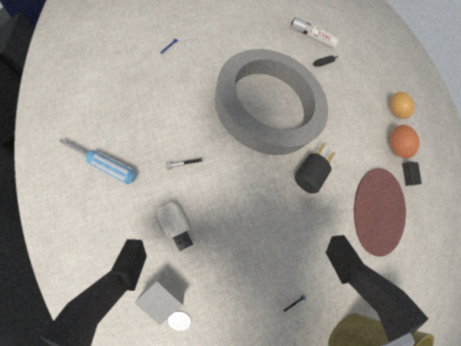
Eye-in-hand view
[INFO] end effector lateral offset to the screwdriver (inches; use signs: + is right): -4
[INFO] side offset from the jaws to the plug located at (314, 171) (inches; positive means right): 3
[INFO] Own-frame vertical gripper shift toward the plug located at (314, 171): up
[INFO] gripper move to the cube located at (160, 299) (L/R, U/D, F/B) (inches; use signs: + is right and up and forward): [-2, -2, 0]
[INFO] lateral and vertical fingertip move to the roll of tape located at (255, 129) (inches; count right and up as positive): [1, 2]
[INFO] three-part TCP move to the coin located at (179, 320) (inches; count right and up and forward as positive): [-2, -4, 0]
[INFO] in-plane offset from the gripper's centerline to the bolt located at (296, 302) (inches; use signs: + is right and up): [2, -4]
